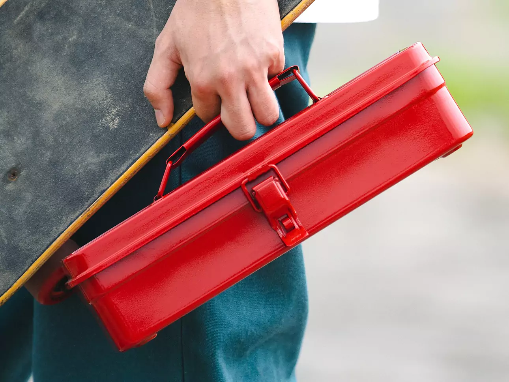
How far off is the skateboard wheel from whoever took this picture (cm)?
59.2
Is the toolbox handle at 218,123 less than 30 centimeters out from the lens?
No.
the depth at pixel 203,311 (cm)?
59.6
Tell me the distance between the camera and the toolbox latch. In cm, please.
55.0
